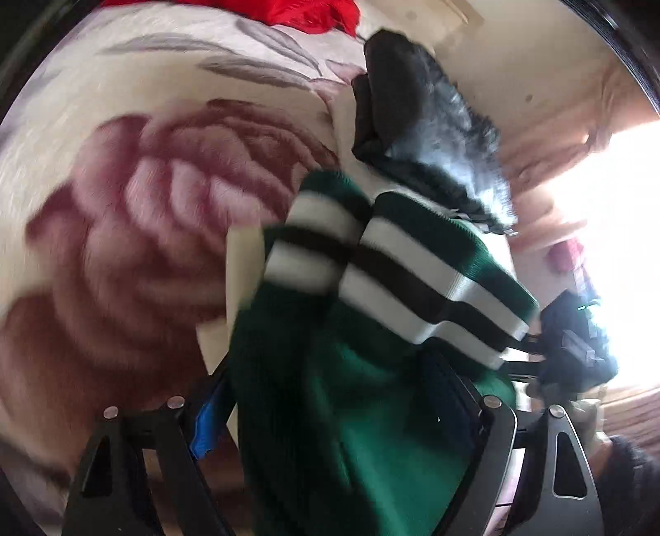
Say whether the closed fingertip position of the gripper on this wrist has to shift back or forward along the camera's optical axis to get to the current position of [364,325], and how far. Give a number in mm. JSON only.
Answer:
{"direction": "back", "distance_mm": 34}

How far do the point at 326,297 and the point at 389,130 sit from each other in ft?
0.600

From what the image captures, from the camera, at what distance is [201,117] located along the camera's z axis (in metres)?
0.192

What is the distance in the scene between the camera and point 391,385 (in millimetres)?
98

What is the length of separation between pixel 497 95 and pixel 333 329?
72.70 inches

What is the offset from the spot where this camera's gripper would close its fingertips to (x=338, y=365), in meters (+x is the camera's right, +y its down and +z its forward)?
(0.003, 0.000, -0.036)

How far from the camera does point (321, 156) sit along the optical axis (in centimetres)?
27.6

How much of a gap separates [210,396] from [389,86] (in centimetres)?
29.5

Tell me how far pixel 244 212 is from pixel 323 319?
0.137 m

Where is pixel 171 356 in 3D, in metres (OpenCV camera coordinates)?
(-0.107, 0.052, 0.137)

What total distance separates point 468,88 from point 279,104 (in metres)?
1.612

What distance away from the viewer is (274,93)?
260 millimetres

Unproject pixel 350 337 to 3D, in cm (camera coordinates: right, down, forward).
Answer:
(0.7, 2.4, 9.8)

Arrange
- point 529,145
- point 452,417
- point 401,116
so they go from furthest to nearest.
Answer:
point 529,145 > point 401,116 > point 452,417

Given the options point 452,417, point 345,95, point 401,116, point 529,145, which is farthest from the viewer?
point 529,145

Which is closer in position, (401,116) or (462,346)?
(462,346)

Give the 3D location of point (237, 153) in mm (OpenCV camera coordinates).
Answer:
(-91, -118, 209)

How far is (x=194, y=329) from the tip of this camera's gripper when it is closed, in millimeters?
97

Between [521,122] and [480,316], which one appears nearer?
[480,316]

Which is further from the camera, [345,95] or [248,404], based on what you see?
[345,95]

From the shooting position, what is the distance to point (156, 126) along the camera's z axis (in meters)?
0.158

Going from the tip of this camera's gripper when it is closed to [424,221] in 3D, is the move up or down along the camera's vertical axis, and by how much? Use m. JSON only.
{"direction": "up", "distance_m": 0.055}

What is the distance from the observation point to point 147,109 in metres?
0.153

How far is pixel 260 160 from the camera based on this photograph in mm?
224

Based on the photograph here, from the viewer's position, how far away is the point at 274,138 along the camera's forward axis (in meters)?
0.242

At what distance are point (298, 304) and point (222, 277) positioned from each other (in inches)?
3.92

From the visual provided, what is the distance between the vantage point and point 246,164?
0.698ft
